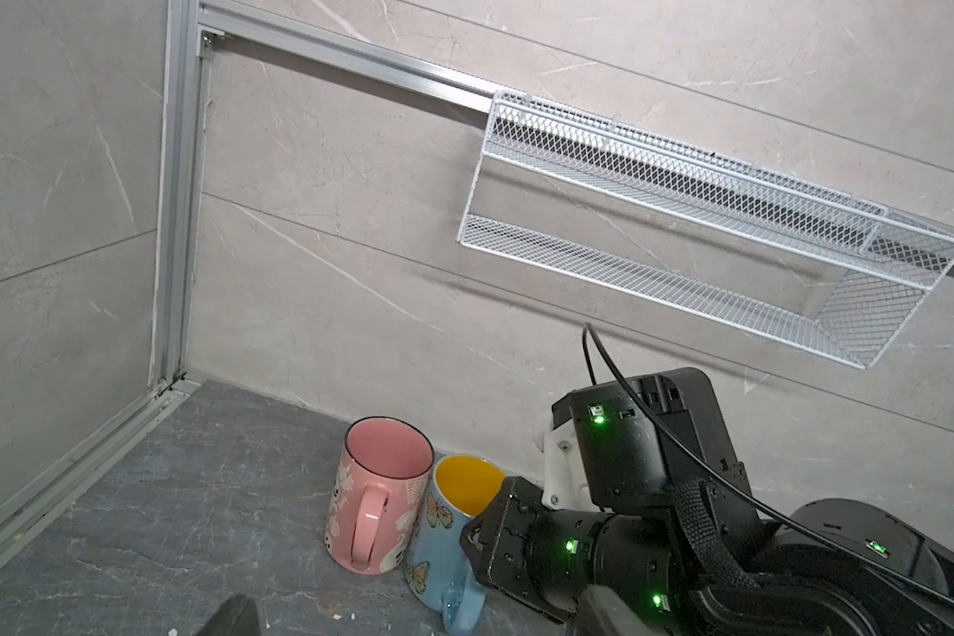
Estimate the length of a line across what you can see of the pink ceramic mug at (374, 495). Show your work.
Physical size ≈ 7.7 cm
Edge pixels: (334, 486), (417, 506)
Apparent size = √((417 − 334)² + (506 − 486)²) = 85 px
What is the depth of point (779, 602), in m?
0.190
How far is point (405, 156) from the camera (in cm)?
59.2
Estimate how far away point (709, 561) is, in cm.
21.3
